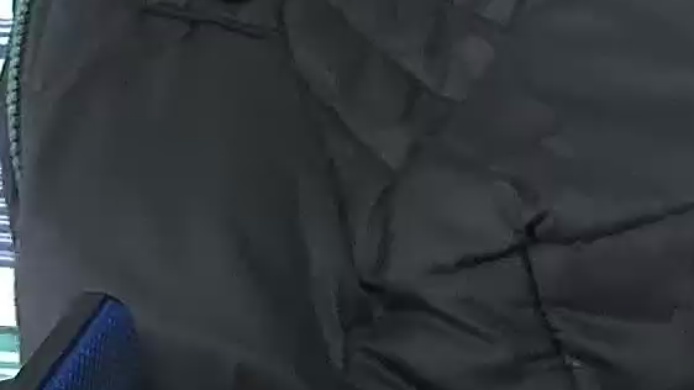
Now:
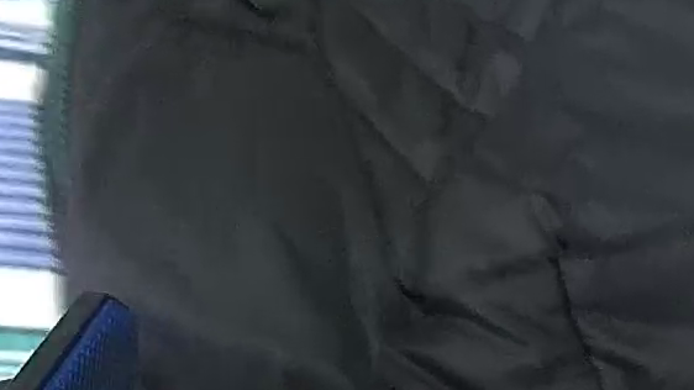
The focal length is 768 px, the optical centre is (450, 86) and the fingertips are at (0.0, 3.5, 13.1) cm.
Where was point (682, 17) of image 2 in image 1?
out of view
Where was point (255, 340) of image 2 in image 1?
[209, 338]
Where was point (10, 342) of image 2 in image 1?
out of view
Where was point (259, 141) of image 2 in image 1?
[219, 132]
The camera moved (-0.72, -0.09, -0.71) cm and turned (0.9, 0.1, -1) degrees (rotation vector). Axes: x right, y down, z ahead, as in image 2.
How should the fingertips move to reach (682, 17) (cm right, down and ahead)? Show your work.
Same point in image 1: out of view, so can't triangulate
Estimated depth ≈ 18.0 cm
Right of the camera ≈ 5.6 cm
Down from the camera ≈ -1.7 cm
From the fingertips = (right, down, depth) - fingertips = (5.6, -1.7, 18.0) - (0.0, 3.5, 13.1) = (5.6, -5.2, 4.9) cm
Between the fingers? no
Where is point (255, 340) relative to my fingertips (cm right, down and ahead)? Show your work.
Same point in image 1: (209, 338)
Lens distortion: too large to triangulate
Estimated depth ≈ 12.6 cm
Right of the camera ≈ -3.4 cm
Down from the camera ≈ 4.4 cm
From the fingertips = (right, down, depth) - fingertips = (-3.4, 4.4, 12.6) - (0.0, 3.5, 13.1) = (-3.4, 0.9, -0.5) cm
Between the fingers? maybe
